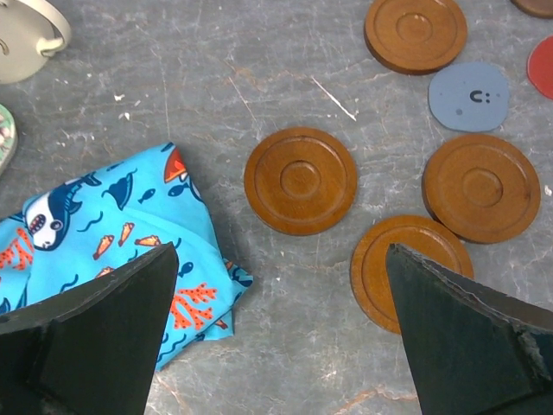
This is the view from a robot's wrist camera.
Prompt: If this photo were printed as a transparency, would the blue-grey coaster at <467, 86> appear on the right or left when viewed face-down?
(1) right
(2) left
Response: (2) left

Prompt: If air were blown at the orange-brown ringed coaster at <480, 177> from the outside inward toward the photo's middle, which way would the orange-brown ringed coaster at <480, 177> be pushed, left or right?
(1) right
(2) left
Response: (2) left

